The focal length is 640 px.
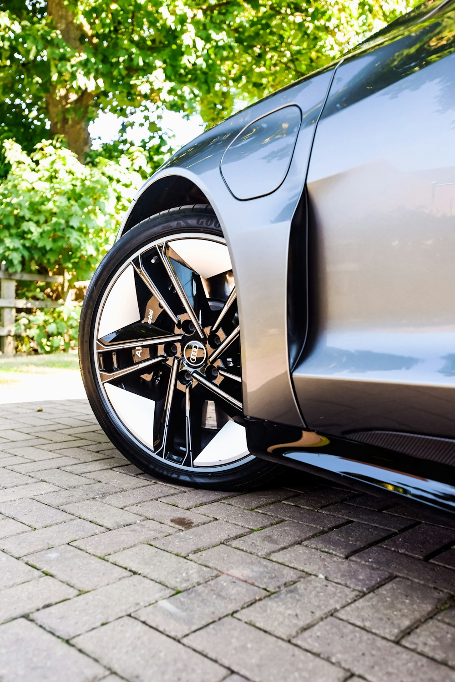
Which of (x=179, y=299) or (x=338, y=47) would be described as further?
(x=338, y=47)

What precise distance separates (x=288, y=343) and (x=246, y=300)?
0.64 feet

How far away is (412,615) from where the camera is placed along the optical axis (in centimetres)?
143

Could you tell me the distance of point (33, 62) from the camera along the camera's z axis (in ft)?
31.6

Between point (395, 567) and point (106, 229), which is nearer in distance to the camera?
point (395, 567)

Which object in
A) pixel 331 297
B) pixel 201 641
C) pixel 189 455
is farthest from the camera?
pixel 189 455

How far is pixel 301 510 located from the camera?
7.06ft

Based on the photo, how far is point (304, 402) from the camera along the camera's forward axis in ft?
5.60

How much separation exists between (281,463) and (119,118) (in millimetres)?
9837

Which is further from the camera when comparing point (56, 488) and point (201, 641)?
point (56, 488)

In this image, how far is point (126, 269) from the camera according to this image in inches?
97.1

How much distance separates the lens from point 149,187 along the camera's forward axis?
2.49 meters

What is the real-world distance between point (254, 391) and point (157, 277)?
773mm

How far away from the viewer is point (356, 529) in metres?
1.98

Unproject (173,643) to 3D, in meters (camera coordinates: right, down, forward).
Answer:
(-0.11, 0.61, 1.30)

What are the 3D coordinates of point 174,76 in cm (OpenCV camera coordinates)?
(-79, -393, 951)

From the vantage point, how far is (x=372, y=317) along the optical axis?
1.57 metres

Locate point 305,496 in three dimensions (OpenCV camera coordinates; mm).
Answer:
(281, 559, 2301)

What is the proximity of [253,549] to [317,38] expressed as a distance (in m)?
11.2

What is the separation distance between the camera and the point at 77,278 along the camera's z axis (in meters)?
8.59

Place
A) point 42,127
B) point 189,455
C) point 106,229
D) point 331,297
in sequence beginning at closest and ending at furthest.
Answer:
point 331,297
point 189,455
point 106,229
point 42,127

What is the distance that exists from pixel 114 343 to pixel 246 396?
813mm

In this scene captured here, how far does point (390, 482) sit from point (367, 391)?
22 centimetres
